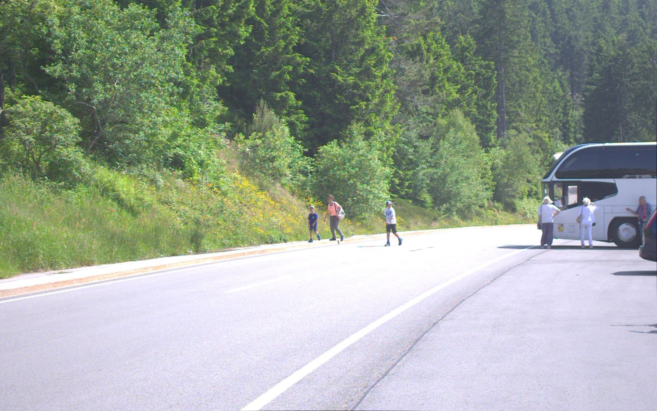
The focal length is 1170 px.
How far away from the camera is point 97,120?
126ft

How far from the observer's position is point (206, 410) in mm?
8355

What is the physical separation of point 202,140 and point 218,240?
752 cm

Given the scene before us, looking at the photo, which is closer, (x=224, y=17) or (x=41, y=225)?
(x=41, y=225)

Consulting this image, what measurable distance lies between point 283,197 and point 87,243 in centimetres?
2225

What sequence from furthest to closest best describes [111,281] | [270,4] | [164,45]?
1. [270,4]
2. [164,45]
3. [111,281]

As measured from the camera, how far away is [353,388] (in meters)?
9.28

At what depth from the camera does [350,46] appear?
66.9 m

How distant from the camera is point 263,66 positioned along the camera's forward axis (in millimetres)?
64631

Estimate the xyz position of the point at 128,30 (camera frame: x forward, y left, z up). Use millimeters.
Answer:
(37932, 6406, 5474)

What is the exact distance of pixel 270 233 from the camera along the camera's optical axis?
42.3 metres

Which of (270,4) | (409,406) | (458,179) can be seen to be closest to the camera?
(409,406)

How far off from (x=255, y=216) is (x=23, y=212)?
15962 mm

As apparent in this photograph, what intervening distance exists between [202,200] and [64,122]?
30.7 feet

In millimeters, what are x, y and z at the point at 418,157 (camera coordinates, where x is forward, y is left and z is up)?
(79513, -6248, 2963)

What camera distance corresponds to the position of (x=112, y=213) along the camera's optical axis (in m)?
32.2

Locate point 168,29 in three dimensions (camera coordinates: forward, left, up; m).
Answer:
(45.04, 6.04, 6.55)

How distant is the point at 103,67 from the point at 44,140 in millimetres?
6034

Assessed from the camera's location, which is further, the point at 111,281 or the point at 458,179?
the point at 458,179

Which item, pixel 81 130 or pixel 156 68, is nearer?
pixel 81 130

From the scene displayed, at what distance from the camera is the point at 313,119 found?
208 ft

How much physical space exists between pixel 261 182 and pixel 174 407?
136ft

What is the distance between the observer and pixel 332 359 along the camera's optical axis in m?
11.0
